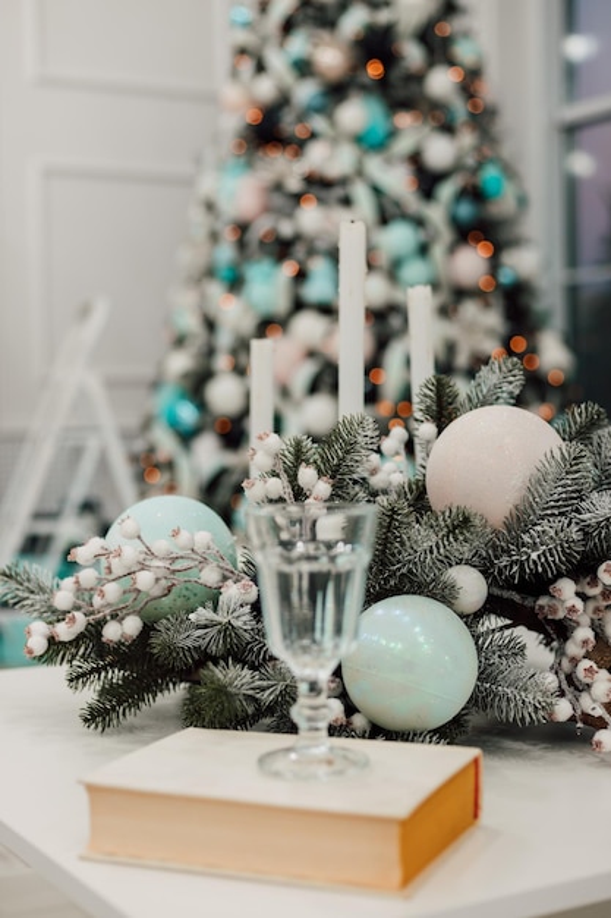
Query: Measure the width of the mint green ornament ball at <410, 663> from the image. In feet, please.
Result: 0.3
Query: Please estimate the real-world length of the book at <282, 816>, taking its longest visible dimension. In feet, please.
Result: 0.7
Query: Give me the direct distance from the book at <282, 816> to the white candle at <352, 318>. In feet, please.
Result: 1.5
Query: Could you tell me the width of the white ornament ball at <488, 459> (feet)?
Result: 0.3
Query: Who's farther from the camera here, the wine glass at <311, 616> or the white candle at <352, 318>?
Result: white candle
